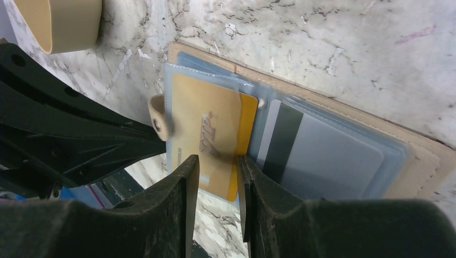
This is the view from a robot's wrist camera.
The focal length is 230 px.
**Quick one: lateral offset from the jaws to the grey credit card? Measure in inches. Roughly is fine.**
right: 2

